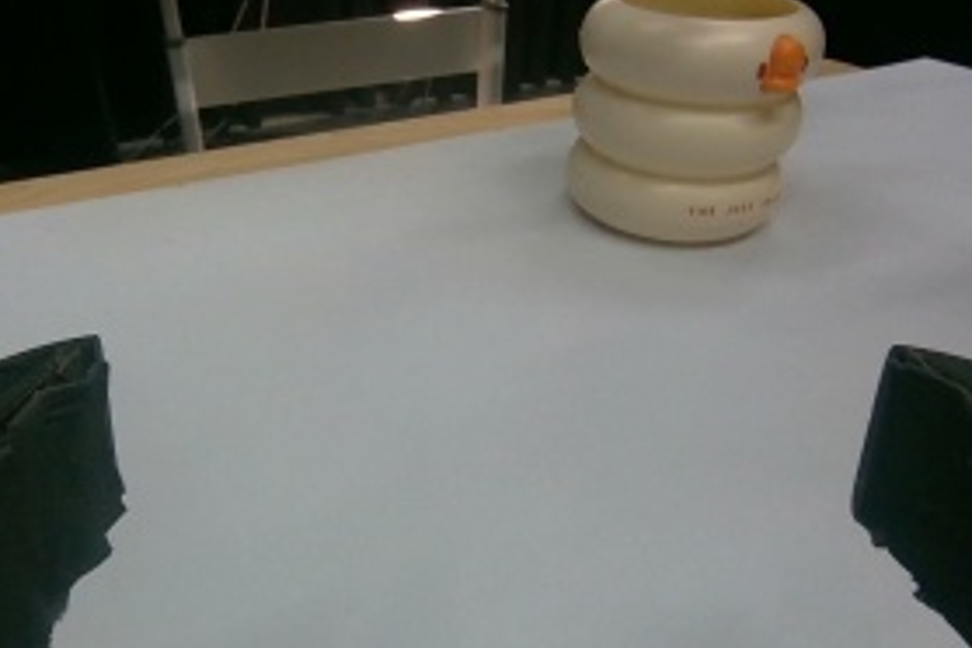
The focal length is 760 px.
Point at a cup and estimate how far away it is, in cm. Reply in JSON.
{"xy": [705, 50], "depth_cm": 29.9}
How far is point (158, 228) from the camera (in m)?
0.372
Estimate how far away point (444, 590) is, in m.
0.198
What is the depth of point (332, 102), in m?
2.138
